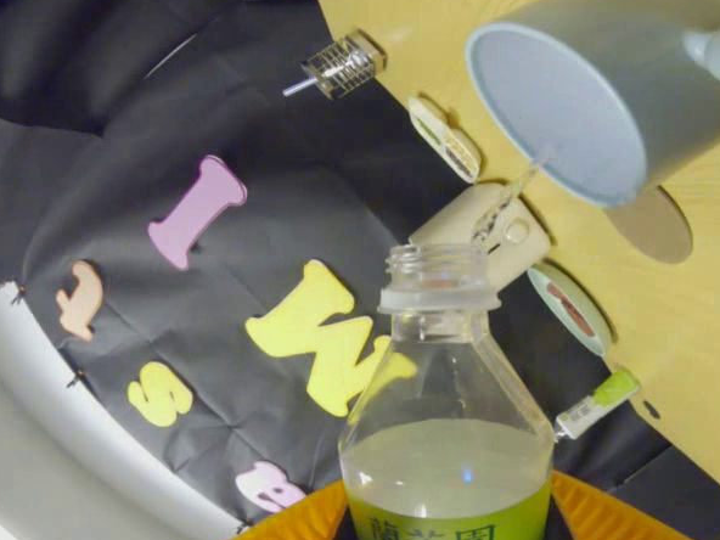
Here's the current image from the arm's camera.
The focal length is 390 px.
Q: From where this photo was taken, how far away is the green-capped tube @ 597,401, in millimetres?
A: 554 millimetres.
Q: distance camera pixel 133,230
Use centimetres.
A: 91.0 centimetres.
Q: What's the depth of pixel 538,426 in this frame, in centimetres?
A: 8.4 centimetres.
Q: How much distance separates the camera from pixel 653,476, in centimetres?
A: 68.3 centimetres.
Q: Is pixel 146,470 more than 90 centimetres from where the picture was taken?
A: Yep.
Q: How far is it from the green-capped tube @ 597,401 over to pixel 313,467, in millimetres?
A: 797 millimetres.
